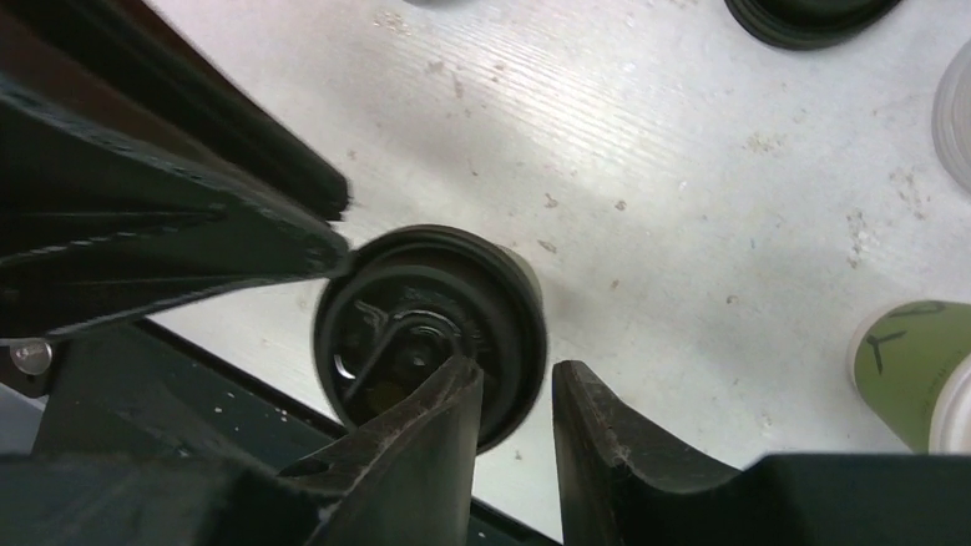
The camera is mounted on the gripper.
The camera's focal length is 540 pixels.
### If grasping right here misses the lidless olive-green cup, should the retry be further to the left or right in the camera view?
right

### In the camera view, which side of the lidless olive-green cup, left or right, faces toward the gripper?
left

